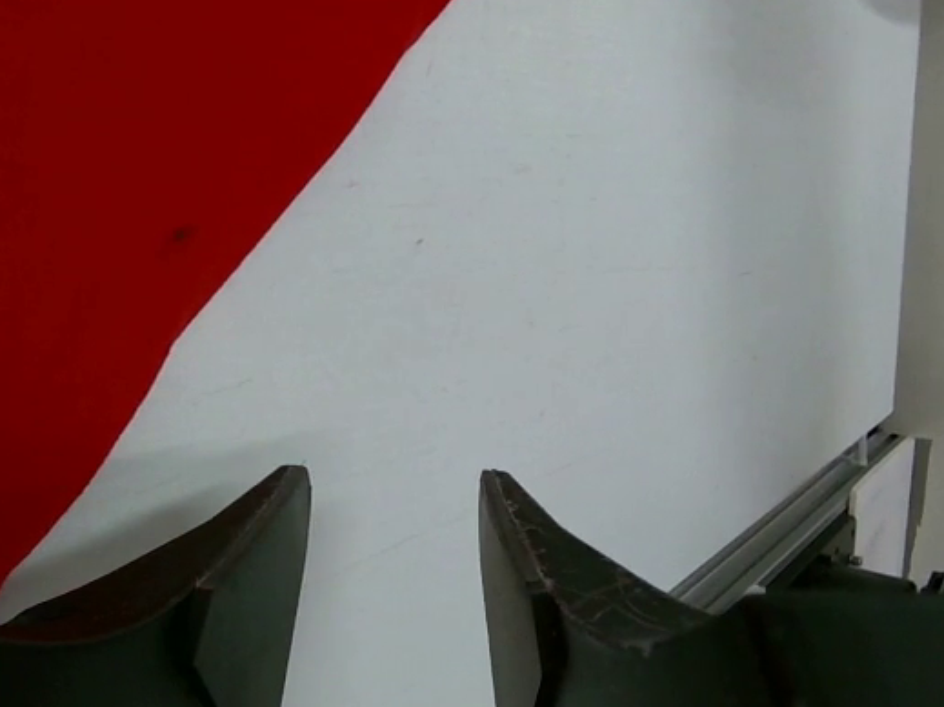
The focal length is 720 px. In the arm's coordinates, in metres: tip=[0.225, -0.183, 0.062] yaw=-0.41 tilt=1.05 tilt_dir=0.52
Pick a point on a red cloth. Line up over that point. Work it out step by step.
Red cloth: pixel (86, 133)
Where the gripper would land: (257, 454)
Offset right in the image ≈ -0.041 m
Offset up in the image ≈ 0.073 m
Image right, in the arm's axes = (cos(yaw), sin(yaw)) = (cos(-0.41), sin(-0.41)) = (0.917, -0.399)
Image up, in the arm's axes = (-sin(yaw), cos(yaw)) = (0.399, 0.917)
Move = offset right × image right + offset up × image up = -0.041 × (0.917, -0.399) + 0.073 × (0.399, 0.917) = (-0.008, 0.083) m
Target = tip + move = (0.225, -0.183) + (-0.008, 0.083) = (0.217, -0.100) m
Length of the move = √((-0.008)² + 0.083²) = 0.083 m
Lined up already (within 0.02 m)? 0.083 ≥ 0.02, so no
